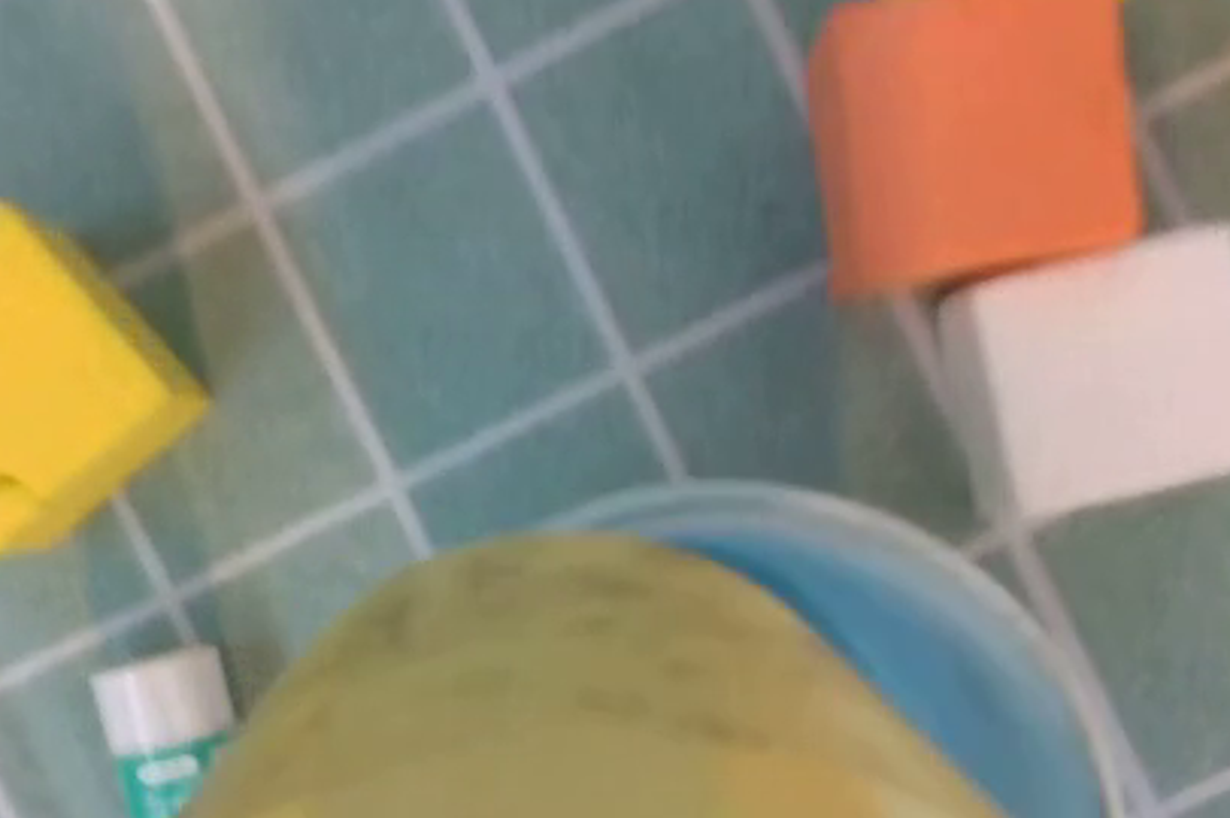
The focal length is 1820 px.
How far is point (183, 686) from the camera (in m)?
0.27
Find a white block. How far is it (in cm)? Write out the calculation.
Location: (1110, 365)
Edges: (1080, 263), (1140, 494)
Size in pixels = sqrt((1140 - 1080)^2 + (494 - 263)^2) = 239 px
True size ≈ 3.1 cm
Depth = focal length * true size / size in pixels = 1820 * 3.1 / 239 = 23.6 cm
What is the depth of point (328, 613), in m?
0.27
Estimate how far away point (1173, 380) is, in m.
0.24
